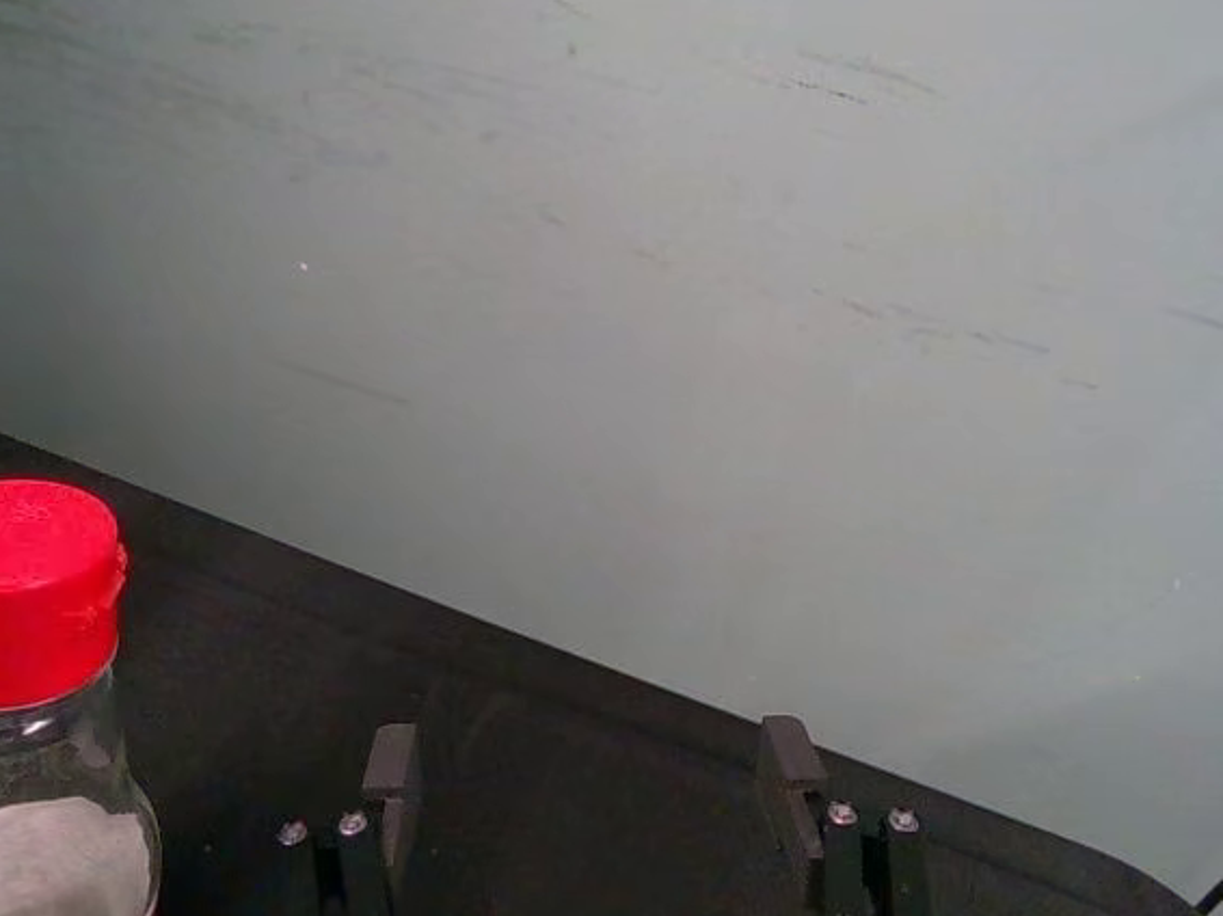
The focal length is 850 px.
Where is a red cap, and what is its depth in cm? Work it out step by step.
Location: (5, 564)
Endpoints: (8, 480), (8, 707)
Span in the image = 707 - 480 = 227 px
Physical span: about 3.4 cm
Distance from the camera = focal length * physical span / span in the image = 850 * 3.4 / 227 = 12.7 cm
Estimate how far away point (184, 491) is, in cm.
82.6
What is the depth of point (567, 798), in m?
0.328
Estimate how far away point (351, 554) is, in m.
0.803
